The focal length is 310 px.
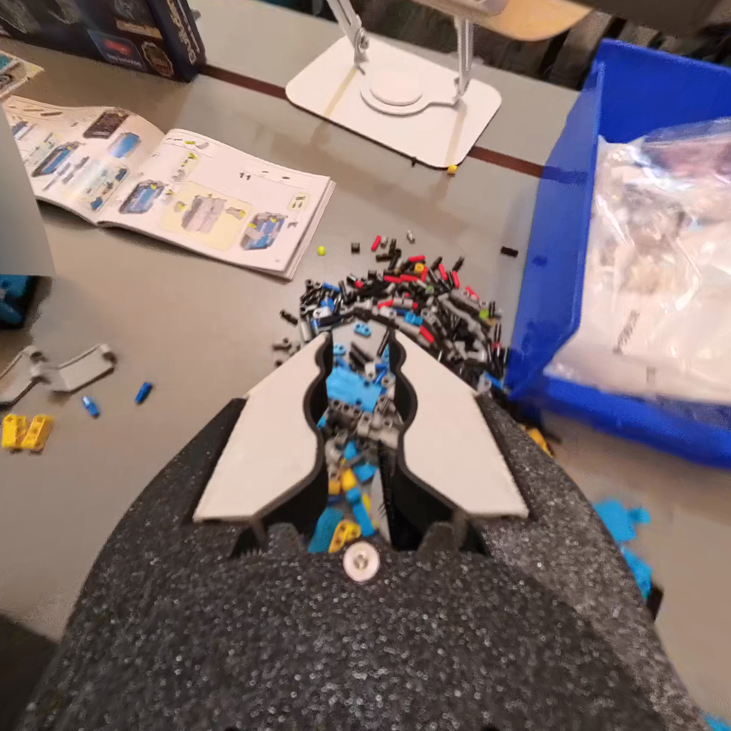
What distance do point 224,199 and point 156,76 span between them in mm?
220

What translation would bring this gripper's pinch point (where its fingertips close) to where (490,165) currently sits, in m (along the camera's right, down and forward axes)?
(0.138, -0.206, 0.186)

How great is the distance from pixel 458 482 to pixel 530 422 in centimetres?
19.5

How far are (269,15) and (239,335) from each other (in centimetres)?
47.7

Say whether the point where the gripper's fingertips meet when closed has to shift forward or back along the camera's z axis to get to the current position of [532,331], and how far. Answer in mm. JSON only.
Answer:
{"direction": "forward", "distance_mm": 63}

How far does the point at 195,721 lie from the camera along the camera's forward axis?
3.7cm

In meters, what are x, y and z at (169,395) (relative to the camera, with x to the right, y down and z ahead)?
(-0.147, 0.022, 0.231)

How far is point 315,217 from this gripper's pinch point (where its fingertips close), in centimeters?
19.9

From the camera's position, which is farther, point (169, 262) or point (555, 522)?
point (169, 262)

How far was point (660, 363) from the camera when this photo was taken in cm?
18.3

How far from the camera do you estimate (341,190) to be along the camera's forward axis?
12.33 inches

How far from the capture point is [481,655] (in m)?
0.041

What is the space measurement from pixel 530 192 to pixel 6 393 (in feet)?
1.616

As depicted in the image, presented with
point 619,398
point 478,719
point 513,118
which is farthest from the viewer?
point 513,118

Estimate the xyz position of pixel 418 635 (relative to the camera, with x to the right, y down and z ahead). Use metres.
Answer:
(0.007, 0.038, 0.043)

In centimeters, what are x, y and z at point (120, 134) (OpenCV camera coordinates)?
(-23.7, -22.3, 29.6)

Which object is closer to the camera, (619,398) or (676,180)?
(619,398)

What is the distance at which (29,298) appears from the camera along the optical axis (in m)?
0.251

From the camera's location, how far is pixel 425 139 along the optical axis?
1.120 feet

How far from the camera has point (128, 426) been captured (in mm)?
221

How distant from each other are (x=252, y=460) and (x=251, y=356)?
18.6 centimetres

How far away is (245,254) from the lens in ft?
0.896

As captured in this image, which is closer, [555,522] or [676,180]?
[555,522]

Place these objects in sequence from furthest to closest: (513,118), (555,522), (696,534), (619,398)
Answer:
(513,118) > (696,534) > (619,398) > (555,522)

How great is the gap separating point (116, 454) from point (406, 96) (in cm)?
45.4

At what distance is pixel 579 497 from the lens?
6.5cm

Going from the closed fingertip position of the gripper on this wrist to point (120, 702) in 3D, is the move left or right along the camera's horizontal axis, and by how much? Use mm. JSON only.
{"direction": "left", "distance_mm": 30}
